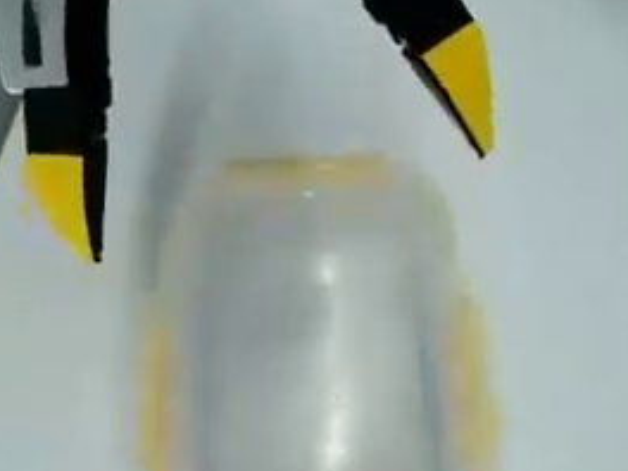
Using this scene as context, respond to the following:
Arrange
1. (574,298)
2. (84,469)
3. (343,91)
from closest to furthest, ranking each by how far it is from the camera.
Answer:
(84,469), (574,298), (343,91)

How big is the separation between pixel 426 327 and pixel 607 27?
0.344 m

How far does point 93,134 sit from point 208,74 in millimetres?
203

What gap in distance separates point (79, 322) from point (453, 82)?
21.5cm

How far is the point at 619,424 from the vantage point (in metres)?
0.210

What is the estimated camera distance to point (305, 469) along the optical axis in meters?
0.207

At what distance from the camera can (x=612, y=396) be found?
0.218m

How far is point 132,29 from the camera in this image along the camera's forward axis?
0.370 metres

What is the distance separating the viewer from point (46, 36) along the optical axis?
0.125 m

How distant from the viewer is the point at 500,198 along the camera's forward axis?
276 mm

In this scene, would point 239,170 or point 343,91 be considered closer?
point 239,170

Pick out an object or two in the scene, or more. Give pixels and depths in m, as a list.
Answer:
- container (310, 412): 0.220 m

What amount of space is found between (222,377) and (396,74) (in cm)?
22.3

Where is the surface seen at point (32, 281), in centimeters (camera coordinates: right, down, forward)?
(-16.3, 2.1, 25.9)

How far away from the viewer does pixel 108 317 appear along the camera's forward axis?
0.809 ft

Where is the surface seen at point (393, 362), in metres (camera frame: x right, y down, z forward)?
(0.038, 0.060, 0.231)

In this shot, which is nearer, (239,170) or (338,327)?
(338,327)

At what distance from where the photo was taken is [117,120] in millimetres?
317
